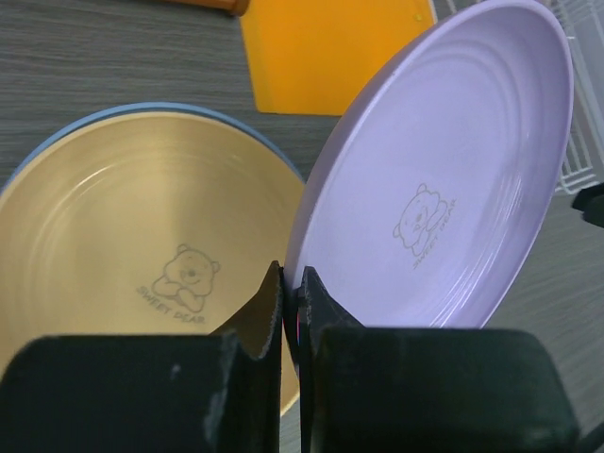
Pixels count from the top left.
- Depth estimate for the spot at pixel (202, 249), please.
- The z-distance from the camera to the spot at pixel (202, 249) is 239 mm.
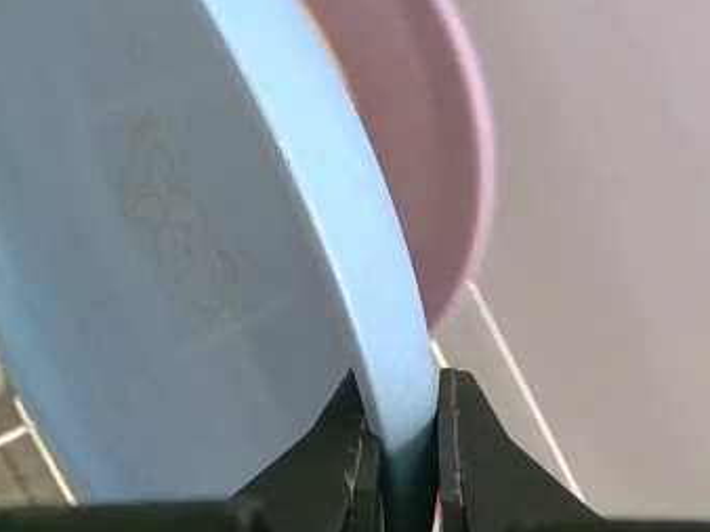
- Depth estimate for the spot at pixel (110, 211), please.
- The z-distance from the camera to the spot at pixel (110, 211) is 213 mm.
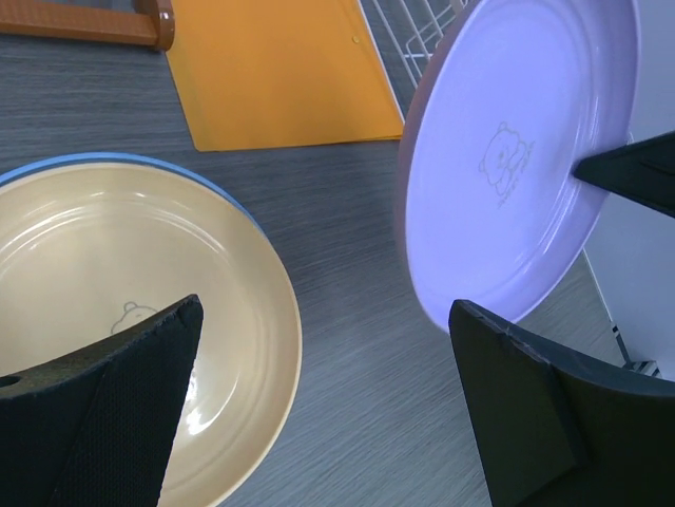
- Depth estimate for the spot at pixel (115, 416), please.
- The z-distance from the camera to the spot at pixel (115, 416) is 89 mm.
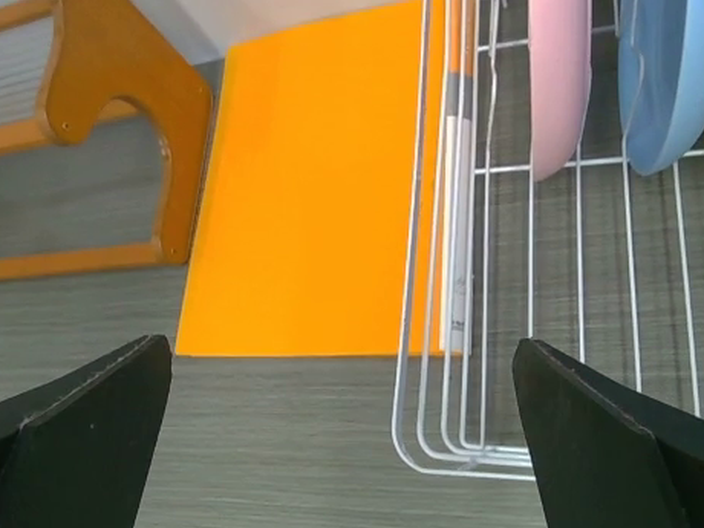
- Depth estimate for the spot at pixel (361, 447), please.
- The z-distance from the camera to the spot at pixel (361, 447) is 417 mm.
